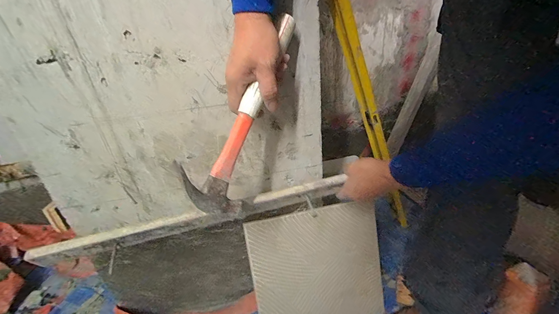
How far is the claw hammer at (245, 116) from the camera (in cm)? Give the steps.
Edges: (285, 13), (221, 212)
True size parallel to the image plane ≈ 28.6 cm
Apparent size = √((285 − 221)² + (212 − 13)²) = 209 px
Focal length ≈ 240 px
Depth = focal length × true size ÷ apparent size = 240 × 28.6 ÷ 209 = 32.8 cm
